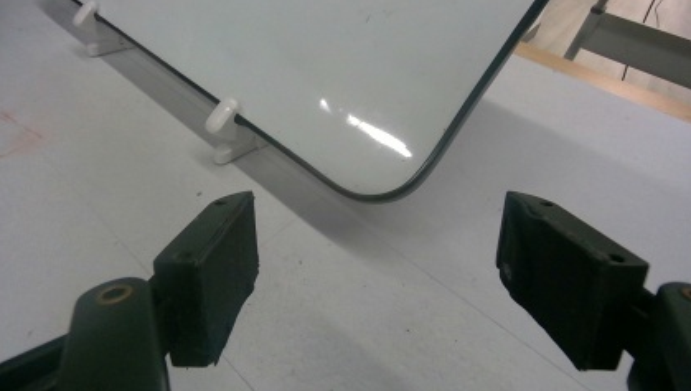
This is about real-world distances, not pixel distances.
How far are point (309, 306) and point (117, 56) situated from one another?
0.864 feet

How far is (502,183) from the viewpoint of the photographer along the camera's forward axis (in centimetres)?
23.5

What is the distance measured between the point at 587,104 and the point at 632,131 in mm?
41

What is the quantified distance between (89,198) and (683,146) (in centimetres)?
42.7

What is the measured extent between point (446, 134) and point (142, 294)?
13.6 cm

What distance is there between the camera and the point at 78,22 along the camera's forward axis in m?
0.263

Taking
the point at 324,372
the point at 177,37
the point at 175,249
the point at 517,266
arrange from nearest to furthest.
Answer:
1. the point at 175,249
2. the point at 517,266
3. the point at 324,372
4. the point at 177,37

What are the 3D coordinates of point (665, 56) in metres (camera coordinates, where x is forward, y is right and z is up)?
(1.238, 1.114, 0.483)

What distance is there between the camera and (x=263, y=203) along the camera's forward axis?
202mm

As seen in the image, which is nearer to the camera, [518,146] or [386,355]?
[386,355]

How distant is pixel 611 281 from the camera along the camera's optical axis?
0.217ft

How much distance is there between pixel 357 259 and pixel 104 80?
23.4cm

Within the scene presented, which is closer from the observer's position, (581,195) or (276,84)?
(276,84)

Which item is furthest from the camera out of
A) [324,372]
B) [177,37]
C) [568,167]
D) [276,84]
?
[568,167]

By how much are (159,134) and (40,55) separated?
143mm

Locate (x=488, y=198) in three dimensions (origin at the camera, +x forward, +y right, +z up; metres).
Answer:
(0.225, 0.090, -0.002)

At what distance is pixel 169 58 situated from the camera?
23.1 cm

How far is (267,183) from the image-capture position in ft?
0.697

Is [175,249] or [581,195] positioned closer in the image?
[175,249]

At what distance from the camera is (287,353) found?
0.488ft

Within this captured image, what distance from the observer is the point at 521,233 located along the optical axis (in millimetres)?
88

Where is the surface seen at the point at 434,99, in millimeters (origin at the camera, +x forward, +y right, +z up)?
(167, 42, 45)

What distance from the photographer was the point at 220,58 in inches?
8.49
